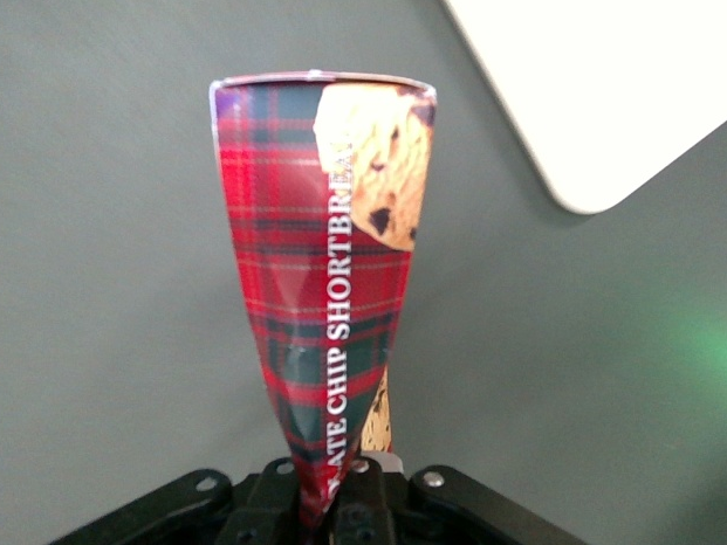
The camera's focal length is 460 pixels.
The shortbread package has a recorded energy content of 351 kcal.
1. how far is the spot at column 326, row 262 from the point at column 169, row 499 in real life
6.7cm
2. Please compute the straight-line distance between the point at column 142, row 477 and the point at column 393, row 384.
15.9cm
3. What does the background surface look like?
A plain grey surface
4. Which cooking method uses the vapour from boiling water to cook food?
Steaming
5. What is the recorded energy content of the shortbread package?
351 kcal
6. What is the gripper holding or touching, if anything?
A tartan shortbread packet
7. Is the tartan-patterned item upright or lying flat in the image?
Upright in the image
